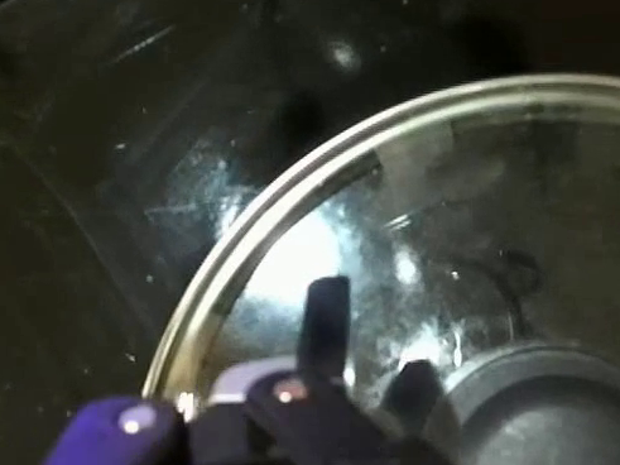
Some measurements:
Report the depth value at pixel (206, 228). Answer: 9.3 inches
Would you say the knob seen at (570, 439) or pixel (39, 43) is farther from the camera? Answer: pixel (39, 43)
Pixel (28, 192) nearer to the lens than pixel (437, 339)? Answer: no
Need to know the nearer one: pixel (563, 202) or pixel (306, 380). Answer: pixel (306, 380)
Estimate the camera's range to pixel (352, 13). Answer: 9.6 inches
need distance the knob seen at (570, 439) to pixel (563, 202) Answer: 2.2 inches
